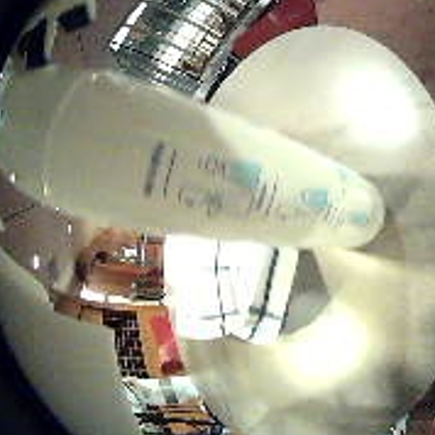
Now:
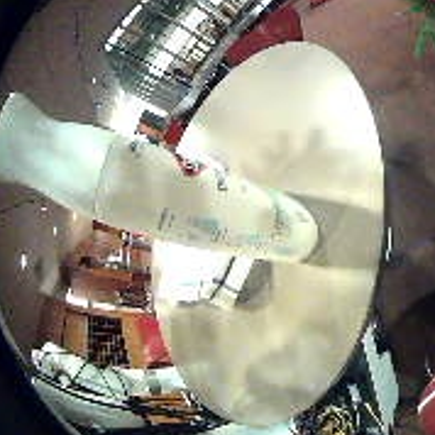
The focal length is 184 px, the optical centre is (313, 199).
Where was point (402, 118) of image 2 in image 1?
hidden
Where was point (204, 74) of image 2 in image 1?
[213, 67]
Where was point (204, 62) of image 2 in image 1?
[213, 55]
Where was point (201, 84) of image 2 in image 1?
[211, 77]
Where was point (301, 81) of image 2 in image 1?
[333, 73]
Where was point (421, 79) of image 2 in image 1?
out of view
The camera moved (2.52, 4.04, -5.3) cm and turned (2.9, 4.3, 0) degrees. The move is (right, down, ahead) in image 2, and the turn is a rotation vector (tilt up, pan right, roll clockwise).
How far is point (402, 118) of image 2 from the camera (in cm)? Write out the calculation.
Match in image 1: hidden, so can't triangulate
Estimated depth ≈ 93.7 cm
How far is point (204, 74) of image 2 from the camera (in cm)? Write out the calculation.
Match in image 1: (213, 67)
Lens distortion: too large to triangulate
Estimated depth ≈ 304.3 cm
